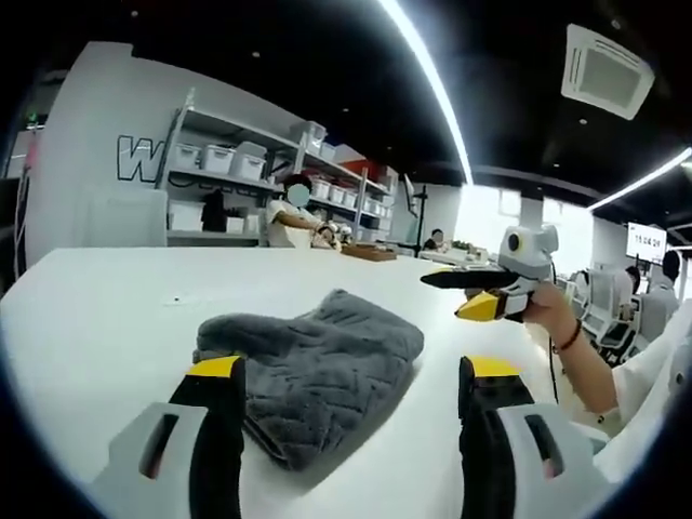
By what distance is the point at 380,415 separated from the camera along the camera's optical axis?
0.598ft

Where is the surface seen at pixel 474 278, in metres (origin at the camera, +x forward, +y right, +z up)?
(0.246, 0.150, -0.022)

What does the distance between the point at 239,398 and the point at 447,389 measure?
251mm

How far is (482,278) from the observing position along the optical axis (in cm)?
24.5

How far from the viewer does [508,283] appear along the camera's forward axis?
0.783ft

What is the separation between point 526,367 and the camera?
270 millimetres

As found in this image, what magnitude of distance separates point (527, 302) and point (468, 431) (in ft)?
0.81

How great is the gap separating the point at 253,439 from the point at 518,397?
0.577 ft

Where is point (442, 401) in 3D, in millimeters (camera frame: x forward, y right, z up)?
(209, 107, -161)

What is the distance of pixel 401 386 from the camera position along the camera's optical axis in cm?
24.1

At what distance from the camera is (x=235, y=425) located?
0.06m

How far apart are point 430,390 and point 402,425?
7.8 centimetres

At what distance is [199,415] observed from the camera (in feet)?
0.17

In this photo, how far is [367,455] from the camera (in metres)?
0.13

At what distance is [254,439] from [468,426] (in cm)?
15.3

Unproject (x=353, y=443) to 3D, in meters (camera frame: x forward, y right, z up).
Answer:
(0.142, 0.003, -0.150)

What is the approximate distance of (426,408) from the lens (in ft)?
0.65
